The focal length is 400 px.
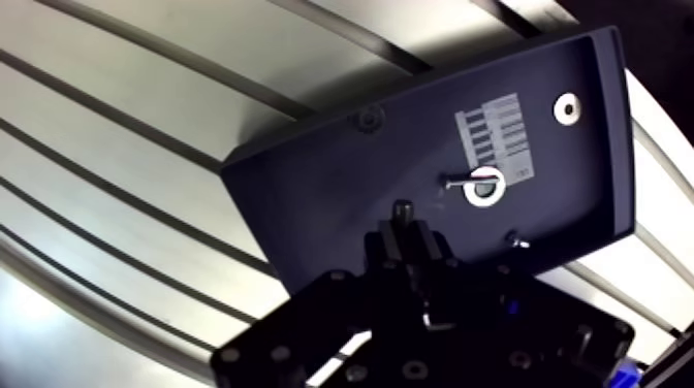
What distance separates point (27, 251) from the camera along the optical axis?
261 millimetres

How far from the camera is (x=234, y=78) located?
0.201 m

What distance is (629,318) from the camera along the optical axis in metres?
0.260

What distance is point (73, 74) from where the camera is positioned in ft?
0.640

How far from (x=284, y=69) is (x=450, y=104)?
86 millimetres

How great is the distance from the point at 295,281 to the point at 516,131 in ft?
0.490

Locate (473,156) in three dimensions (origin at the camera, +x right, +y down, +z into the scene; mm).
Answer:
(75, -22, 201)

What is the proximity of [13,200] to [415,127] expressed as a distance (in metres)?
0.300

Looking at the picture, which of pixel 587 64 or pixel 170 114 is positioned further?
pixel 170 114

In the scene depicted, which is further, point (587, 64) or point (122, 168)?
point (122, 168)

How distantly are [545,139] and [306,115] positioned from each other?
132 mm

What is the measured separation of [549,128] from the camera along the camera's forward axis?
0.627ft

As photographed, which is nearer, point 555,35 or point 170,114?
point 555,35

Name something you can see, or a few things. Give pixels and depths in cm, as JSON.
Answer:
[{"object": "white striped label", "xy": [493, 134], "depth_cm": 19.5}, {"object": "grey bolt", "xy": [401, 212], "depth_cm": 17.3}, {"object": "dark tray", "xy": [309, 196], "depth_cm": 21.7}]

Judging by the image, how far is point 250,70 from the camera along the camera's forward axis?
0.634 ft

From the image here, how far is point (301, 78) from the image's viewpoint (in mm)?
194

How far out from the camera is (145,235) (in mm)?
243

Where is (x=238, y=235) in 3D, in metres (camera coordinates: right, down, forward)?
(-0.058, 0.023, 0.238)
